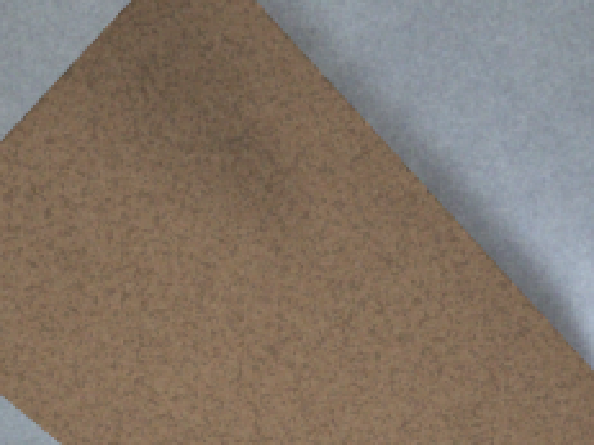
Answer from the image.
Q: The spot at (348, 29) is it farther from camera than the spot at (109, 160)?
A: yes
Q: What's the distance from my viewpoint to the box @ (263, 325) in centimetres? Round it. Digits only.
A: 18
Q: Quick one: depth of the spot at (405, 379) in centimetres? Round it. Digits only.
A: 19
